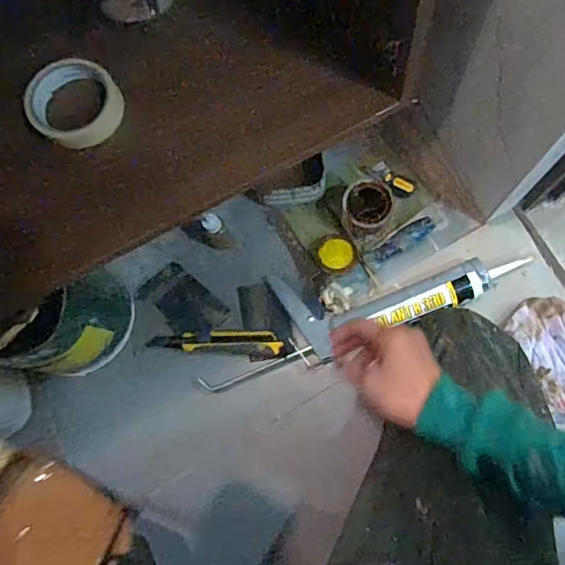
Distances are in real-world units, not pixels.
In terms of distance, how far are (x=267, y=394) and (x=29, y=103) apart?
460mm

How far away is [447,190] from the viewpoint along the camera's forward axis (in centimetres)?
79.4

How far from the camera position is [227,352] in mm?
775

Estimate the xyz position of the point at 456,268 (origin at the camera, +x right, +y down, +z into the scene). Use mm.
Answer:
(250, -20, 721)

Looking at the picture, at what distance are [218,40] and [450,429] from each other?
540 millimetres

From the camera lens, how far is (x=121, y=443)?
0.76 meters

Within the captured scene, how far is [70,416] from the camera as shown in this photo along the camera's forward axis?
76.1 centimetres

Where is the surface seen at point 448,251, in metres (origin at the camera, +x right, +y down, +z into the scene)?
(0.255, -0.048, 0.771)

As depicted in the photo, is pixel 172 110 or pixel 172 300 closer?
pixel 172 110

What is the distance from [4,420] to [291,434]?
0.36 m

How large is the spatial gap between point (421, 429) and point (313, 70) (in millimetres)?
483

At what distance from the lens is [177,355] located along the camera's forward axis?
79.4 cm

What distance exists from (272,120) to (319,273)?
228 mm

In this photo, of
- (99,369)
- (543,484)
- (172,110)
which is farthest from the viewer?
(99,369)

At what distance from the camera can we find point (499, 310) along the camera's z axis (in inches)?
29.70

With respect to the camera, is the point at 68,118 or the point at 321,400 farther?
the point at 321,400

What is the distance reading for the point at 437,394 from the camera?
1.475ft

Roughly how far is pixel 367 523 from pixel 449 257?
408 millimetres

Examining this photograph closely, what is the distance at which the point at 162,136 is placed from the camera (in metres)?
0.72

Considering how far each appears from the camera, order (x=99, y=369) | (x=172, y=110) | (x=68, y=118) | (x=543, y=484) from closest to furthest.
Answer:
(x=543, y=484)
(x=68, y=118)
(x=172, y=110)
(x=99, y=369)

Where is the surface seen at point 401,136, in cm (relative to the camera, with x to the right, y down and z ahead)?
(18.9, -23.0, 79.3)

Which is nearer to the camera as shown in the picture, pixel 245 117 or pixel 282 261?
pixel 245 117

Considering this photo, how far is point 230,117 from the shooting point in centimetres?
72.4
